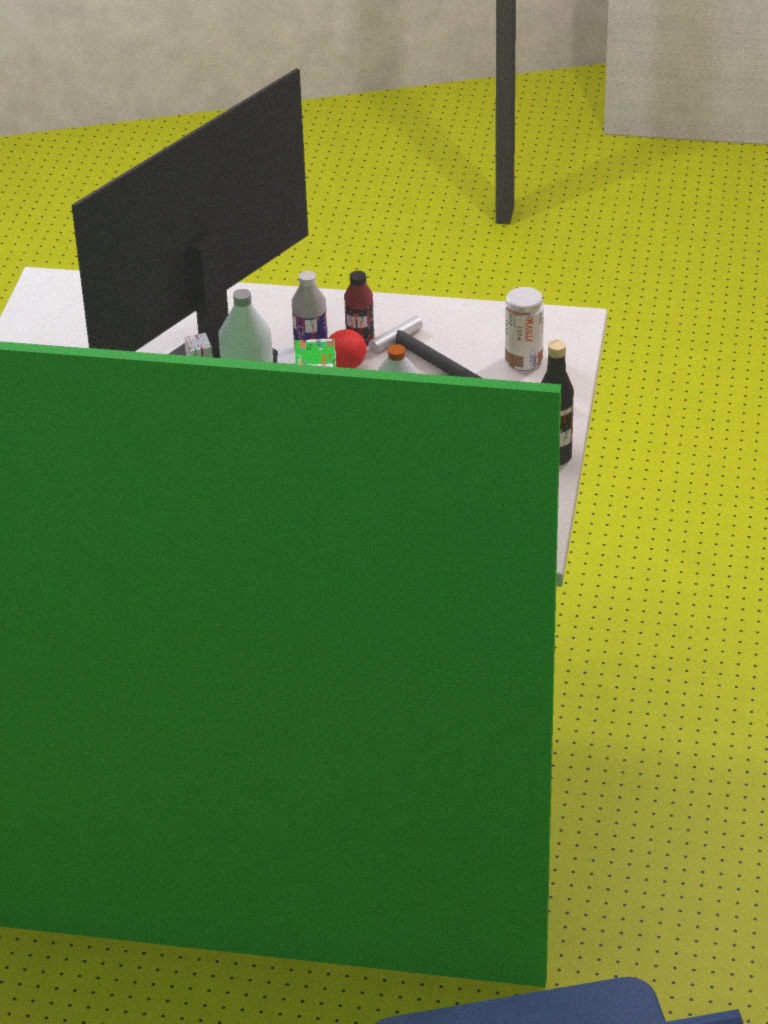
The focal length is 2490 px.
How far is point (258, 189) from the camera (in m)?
4.376
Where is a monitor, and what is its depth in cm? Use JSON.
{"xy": [193, 222], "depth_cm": 426.7}
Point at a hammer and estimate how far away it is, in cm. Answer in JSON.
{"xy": [418, 347], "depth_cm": 447.6}
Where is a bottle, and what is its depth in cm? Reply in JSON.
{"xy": [359, 306], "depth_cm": 446.3}
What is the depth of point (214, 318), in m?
4.378
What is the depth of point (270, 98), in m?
4.301
